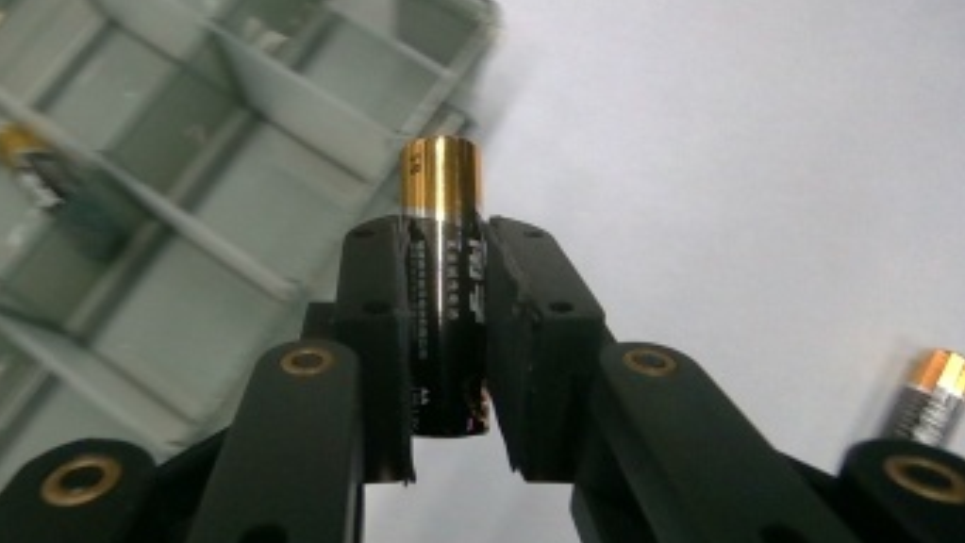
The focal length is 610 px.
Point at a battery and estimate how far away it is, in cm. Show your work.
Location: (440, 162)
Edges: (439, 136), (452, 436)
Apparent size = √((452 - 439)² + (436 - 136)²) = 300 px
Actual size ≈ 5.3 cm
Depth = focal length × actual size / apparent size = 610 × 5.3 / 300 = 10.8 cm
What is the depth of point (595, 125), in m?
0.207
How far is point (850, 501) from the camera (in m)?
0.064
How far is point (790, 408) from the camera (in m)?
0.187
